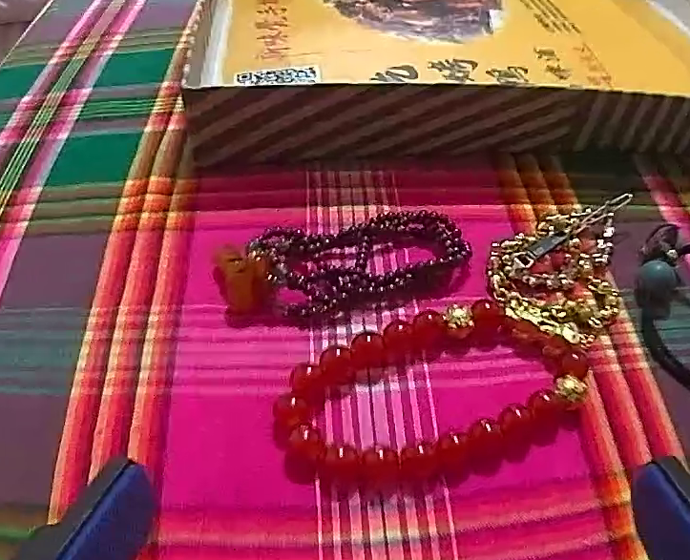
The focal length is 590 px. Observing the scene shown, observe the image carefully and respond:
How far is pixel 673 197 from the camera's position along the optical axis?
0.710 ft

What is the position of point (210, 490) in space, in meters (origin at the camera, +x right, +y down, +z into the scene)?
(-0.034, 0.052, 0.136)

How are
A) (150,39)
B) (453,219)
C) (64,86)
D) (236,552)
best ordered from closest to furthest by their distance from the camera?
(236,552) → (453,219) → (64,86) → (150,39)

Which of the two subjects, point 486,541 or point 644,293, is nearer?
point 486,541

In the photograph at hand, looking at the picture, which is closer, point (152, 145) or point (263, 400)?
point (263, 400)

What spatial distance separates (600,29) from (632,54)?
32 millimetres

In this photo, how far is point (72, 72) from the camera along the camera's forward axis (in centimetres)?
27.3

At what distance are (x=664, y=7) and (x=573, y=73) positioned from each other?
187 mm

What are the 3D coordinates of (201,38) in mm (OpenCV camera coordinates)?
(-63, -104, 234)

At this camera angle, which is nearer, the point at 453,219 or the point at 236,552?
the point at 236,552

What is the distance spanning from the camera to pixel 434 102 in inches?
7.96

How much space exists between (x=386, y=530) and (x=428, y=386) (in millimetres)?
43

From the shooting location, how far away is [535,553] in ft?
0.411

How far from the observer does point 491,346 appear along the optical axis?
167mm

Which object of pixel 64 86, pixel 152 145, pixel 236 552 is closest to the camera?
pixel 236 552

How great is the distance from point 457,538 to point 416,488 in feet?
0.054

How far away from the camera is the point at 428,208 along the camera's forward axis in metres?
0.206

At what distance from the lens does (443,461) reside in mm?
141

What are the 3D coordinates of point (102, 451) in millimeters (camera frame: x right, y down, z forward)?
(-65, 45, 141)

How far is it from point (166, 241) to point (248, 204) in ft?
0.105

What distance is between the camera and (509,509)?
0.439ft

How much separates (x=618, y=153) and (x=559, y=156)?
0.103ft

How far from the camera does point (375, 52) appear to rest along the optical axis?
273mm
